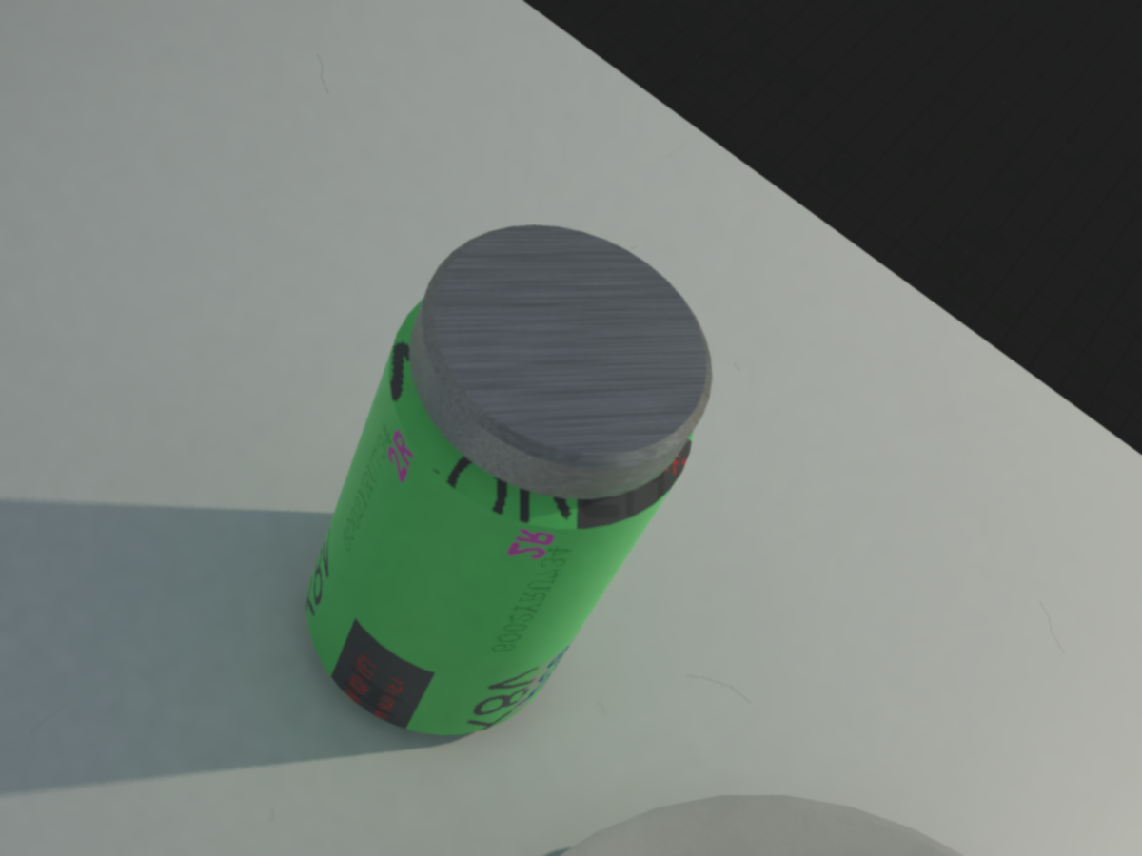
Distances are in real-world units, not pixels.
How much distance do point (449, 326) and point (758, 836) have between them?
0.160 metres

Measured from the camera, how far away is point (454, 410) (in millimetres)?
312

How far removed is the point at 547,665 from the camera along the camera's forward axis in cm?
38.9

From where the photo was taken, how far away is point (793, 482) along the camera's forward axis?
0.488m

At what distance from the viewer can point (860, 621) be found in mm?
466

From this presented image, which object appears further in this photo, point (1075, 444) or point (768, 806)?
point (1075, 444)

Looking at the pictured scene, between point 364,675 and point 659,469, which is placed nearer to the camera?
point 659,469

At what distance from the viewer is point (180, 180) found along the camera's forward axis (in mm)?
483

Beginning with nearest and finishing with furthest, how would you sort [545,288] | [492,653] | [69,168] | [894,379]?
[545,288] → [492,653] → [69,168] → [894,379]

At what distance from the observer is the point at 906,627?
0.470 meters

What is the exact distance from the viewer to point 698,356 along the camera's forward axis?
0.333m

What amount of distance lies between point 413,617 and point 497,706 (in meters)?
0.045

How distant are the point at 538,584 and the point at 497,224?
195 millimetres

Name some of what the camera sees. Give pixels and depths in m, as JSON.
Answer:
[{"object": "jar", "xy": [503, 475], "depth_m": 0.316}]

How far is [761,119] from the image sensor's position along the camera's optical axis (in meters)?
1.770

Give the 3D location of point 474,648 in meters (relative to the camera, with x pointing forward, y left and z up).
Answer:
(0.364, 0.021, -0.049)

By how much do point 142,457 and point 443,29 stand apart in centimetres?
20.4

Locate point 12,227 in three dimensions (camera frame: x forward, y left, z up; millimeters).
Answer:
(456, 155, 56)
